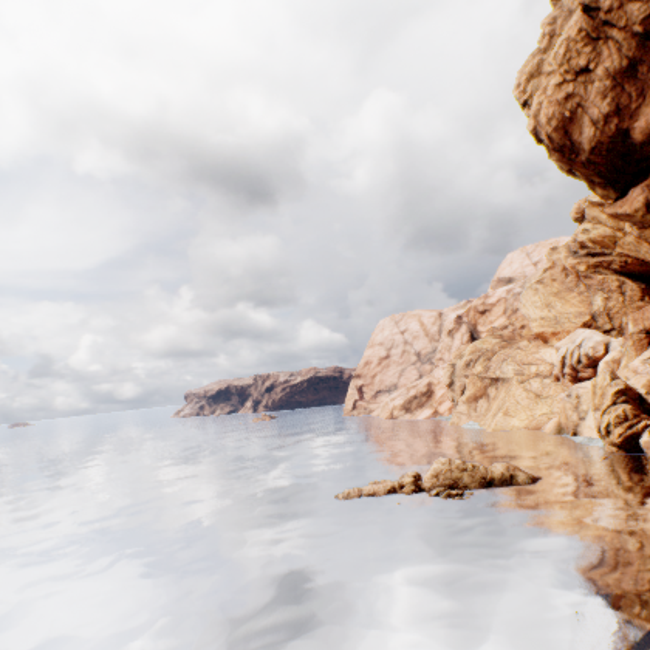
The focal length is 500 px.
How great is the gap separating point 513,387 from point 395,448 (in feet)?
81.0

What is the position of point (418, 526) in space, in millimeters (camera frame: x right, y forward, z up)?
(6295, 32491, -13830)

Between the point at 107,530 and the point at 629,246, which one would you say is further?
the point at 629,246

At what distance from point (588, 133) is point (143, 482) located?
58.0 metres

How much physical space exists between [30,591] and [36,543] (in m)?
11.4

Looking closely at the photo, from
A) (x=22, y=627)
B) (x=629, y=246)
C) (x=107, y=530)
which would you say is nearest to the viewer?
(x=22, y=627)

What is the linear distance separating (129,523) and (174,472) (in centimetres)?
2550

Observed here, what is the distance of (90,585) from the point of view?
27373mm

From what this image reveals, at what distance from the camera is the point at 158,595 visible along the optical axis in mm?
25099

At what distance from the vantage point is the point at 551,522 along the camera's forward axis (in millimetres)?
30926

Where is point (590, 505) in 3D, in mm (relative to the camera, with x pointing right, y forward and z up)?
(18327, 33709, -12675)

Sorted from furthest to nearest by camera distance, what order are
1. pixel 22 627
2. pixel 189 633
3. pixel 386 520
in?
pixel 386 520 > pixel 22 627 > pixel 189 633

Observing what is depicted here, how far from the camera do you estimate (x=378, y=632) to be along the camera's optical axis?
19387mm

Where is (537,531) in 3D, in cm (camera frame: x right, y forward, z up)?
(1293, 2944, -1275)

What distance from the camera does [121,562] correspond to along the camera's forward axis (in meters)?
30.9

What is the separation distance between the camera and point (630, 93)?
1067 inches

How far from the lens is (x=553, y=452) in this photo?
5367cm

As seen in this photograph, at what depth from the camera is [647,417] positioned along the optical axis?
4980cm

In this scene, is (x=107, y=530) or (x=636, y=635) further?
(x=107, y=530)

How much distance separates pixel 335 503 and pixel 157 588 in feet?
59.3

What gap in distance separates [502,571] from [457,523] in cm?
827

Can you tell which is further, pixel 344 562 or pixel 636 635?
pixel 344 562

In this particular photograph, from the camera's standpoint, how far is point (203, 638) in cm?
2011
